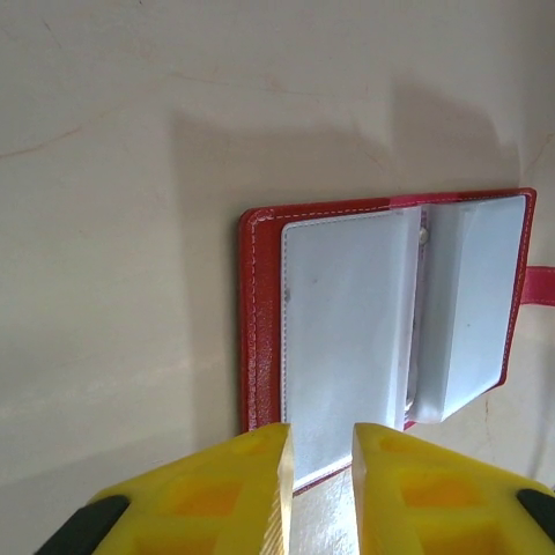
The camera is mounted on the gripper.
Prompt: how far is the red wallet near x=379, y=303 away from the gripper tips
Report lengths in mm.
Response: 74mm.

